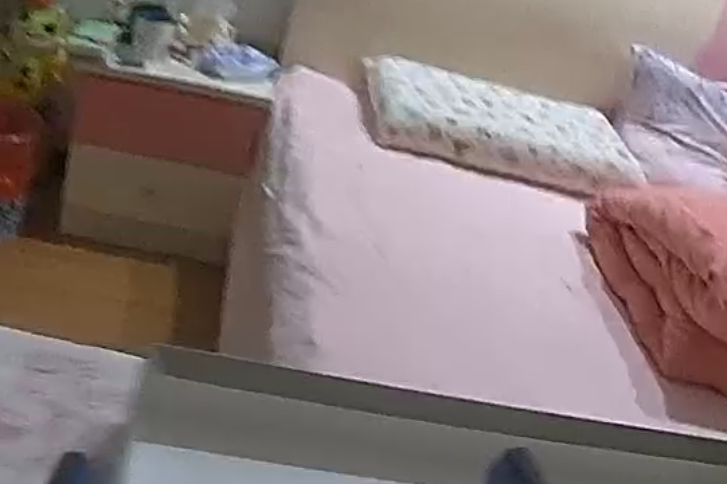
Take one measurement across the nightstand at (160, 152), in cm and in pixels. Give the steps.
True size ≈ 47.5 cm
Edges: (144, 248), (176, 60)
Size in pixels = √((176 - 144)² + (248 - 60)²) = 191 px
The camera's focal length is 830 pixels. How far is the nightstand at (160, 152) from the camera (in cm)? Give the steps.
Depth = focal length × true size / size in pixels = 830 × 47.5 / 191 = 206.4 cm
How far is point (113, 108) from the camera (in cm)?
189.5
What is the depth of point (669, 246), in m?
1.28
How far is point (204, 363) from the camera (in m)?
0.35
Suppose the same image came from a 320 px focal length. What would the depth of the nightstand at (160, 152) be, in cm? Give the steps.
Depth = focal length × true size / size in pixels = 320 × 47.5 / 191 = 79.6 cm
